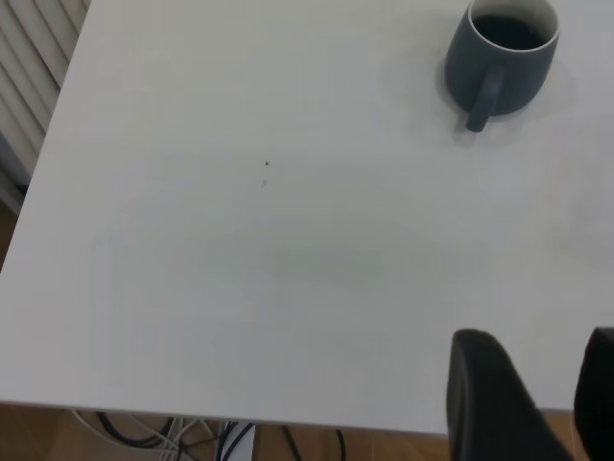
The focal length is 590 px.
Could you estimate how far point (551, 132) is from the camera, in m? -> 0.556 metres
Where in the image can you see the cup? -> (502, 54)
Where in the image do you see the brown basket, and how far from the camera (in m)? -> I can't find the brown basket in this picture.
